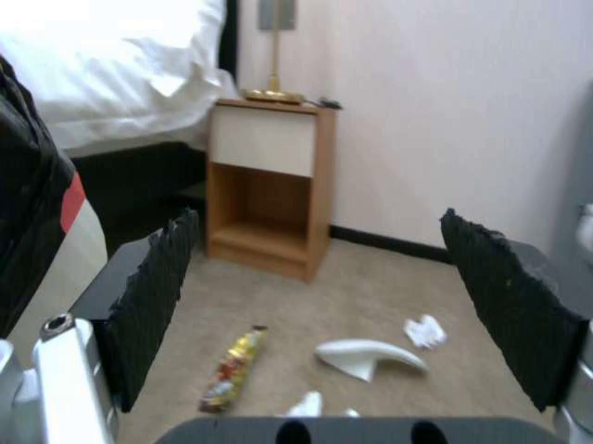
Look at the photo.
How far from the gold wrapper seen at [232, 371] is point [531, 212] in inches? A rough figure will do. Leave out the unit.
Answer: 44
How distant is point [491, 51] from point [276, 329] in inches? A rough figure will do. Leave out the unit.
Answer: 41
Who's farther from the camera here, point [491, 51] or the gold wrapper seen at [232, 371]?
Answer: point [491, 51]
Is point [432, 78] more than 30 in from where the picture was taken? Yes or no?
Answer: Yes.
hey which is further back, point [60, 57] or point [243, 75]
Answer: point [243, 75]
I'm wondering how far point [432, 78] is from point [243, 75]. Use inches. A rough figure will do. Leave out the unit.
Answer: 31
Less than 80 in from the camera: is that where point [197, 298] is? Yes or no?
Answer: Yes.
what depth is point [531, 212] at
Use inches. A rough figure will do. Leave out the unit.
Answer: 43
